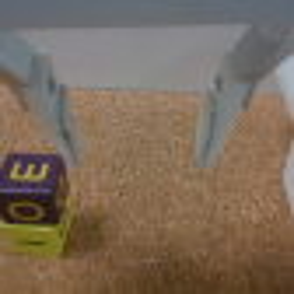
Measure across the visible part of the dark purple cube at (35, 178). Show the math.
True size ≈ 4.2 cm
Edge pixels: (35, 155), (35, 222)
Apparent size = 222 − 155 = 67 px
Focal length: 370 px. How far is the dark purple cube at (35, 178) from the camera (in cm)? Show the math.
Depth = focal length × true size ÷ apparent size = 370 × 4.2 ÷ 67 = 23.2 cm
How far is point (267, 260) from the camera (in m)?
0.267
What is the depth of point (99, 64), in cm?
39.7
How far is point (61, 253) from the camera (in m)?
0.266
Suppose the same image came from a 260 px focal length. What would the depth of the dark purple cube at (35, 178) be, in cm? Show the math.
Depth = focal length × true size ÷ apparent size = 260 × 4.2 ÷ 67 = 16.3 cm
